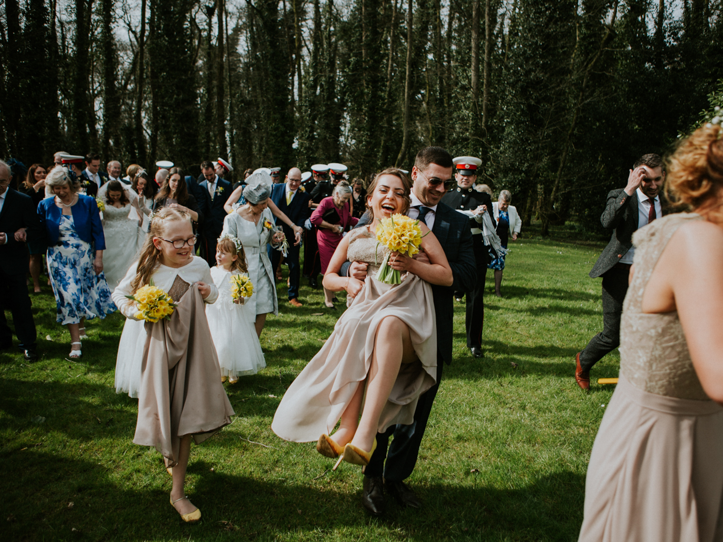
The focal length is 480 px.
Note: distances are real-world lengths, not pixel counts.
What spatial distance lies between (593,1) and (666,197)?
95.3 feet

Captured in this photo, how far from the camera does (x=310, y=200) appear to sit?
38.0 feet

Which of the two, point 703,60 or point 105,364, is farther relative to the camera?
point 703,60

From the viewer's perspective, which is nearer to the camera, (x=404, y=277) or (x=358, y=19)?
(x=404, y=277)

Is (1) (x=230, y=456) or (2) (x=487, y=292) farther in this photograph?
(2) (x=487, y=292)

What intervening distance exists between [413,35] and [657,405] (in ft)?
102

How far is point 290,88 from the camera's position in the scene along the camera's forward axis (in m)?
27.7

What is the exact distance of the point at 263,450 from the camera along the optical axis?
4227 millimetres

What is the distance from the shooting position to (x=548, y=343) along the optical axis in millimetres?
7443

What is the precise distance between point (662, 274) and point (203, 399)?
2.93 m

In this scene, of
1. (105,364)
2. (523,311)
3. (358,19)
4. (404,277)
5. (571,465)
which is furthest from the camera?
(358,19)

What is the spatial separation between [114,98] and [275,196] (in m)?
20.4

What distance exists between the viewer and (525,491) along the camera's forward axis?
11.9ft

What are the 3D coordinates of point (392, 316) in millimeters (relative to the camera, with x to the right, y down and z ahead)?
(183, 271, 2829)

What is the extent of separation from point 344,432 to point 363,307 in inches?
29.6

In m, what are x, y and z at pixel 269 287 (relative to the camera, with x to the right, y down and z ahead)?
(-1.26, 0.23, 6.69)

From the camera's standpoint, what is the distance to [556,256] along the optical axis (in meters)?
18.5

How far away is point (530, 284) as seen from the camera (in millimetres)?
12170

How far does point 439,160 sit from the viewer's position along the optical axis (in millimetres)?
3290

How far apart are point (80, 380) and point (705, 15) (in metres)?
31.9

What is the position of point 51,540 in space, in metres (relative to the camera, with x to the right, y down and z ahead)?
(-2.00, 1.74, 3.17)

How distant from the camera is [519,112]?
2458cm

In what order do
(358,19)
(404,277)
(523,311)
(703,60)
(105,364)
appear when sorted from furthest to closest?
(358,19) > (703,60) > (523,311) > (105,364) > (404,277)
